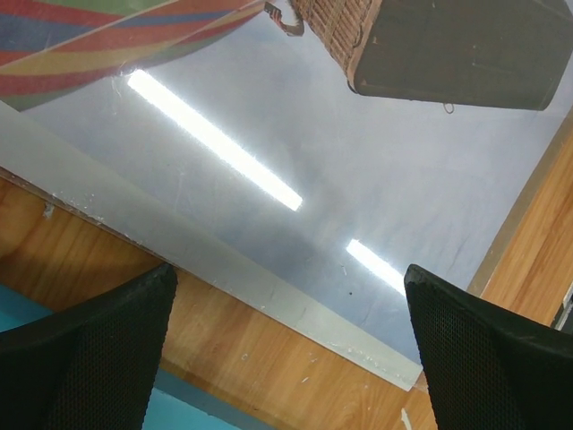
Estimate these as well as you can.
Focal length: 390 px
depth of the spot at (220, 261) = 15.8 cm.
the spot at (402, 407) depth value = 24.1 cm.
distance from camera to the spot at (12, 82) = 11.3 cm.
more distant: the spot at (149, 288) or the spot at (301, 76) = The spot at (301, 76).
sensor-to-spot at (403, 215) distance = 20.4 cm.
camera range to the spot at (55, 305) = 13.4 cm.
